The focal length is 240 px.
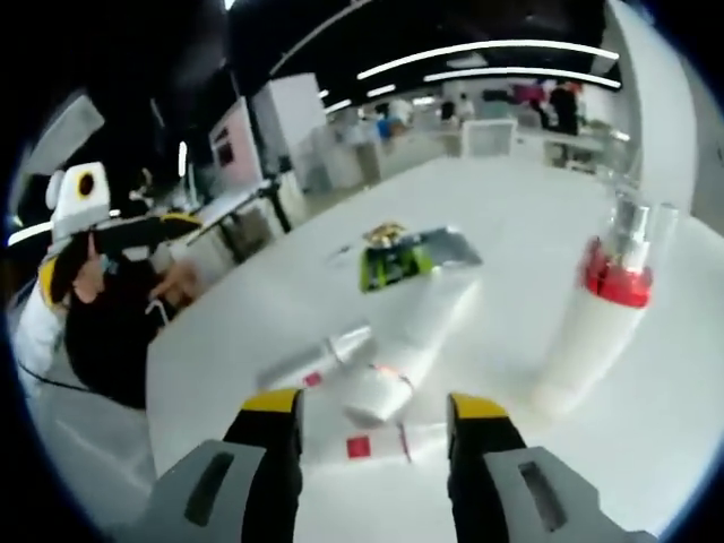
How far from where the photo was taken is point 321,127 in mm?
3144

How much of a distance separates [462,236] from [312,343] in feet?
0.860

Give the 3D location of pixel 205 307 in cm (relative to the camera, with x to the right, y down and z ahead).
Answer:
(-33.4, 4.9, 38.3)

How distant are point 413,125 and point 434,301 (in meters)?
3.182

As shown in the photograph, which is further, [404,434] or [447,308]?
[447,308]

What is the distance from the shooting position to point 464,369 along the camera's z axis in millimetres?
183

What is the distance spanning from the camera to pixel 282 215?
729 millimetres

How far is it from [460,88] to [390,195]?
3795mm

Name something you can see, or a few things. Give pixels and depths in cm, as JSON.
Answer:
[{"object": "red-labelled tube", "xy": [368, 444], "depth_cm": 12.8}]

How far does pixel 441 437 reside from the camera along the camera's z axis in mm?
129

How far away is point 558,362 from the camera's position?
104mm

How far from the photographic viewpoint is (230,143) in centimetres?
50.9

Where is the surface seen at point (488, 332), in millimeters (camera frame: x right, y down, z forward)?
(106, 47, 206)

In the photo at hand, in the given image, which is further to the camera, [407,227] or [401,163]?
[401,163]

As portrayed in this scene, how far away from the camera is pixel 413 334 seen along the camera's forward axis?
0.649ft

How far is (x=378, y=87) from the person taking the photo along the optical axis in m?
3.333

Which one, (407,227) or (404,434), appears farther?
(407,227)

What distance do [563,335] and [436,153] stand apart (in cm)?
261.2
